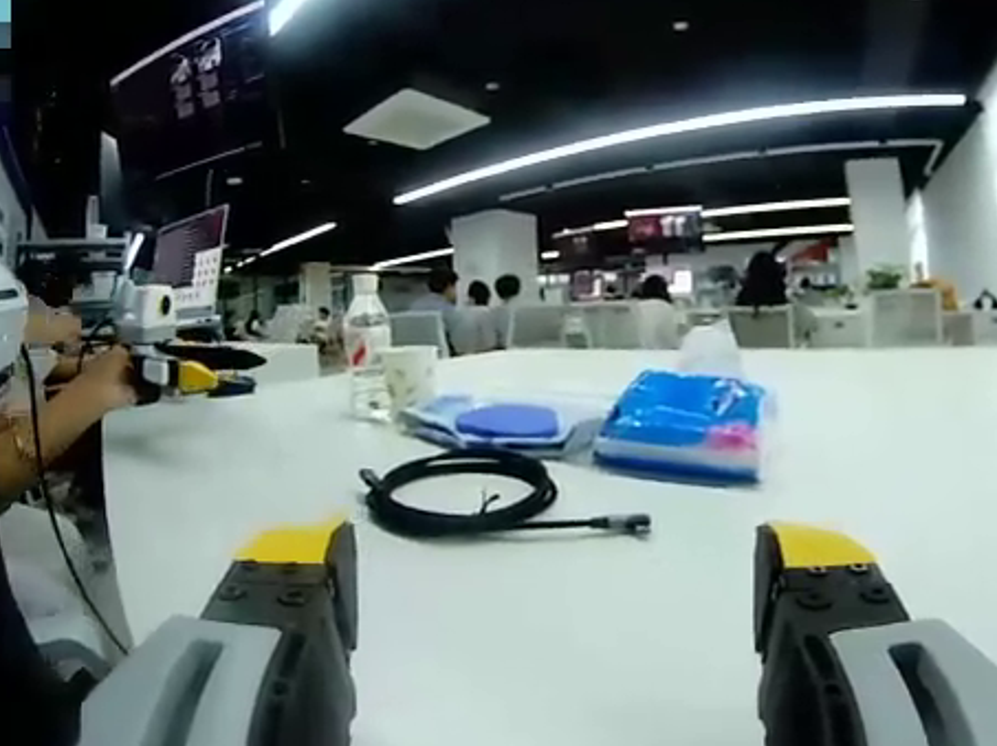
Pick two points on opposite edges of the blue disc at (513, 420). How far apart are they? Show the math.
Actual size: about 10.4 cm
Opposite edges: (456, 420), (557, 420)
Size in the image = 557 - 456 = 101 px
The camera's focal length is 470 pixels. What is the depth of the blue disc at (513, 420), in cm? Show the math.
Distance = focal length * actual size / size in the image = 470 * 10.4 / 101 = 48.4 cm
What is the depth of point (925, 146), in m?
3.362
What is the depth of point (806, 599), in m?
0.066
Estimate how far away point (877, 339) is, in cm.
235.0
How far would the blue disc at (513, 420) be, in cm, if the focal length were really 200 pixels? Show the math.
Distance = focal length * actual size / size in the image = 200 * 10.4 / 101 = 20.6 cm
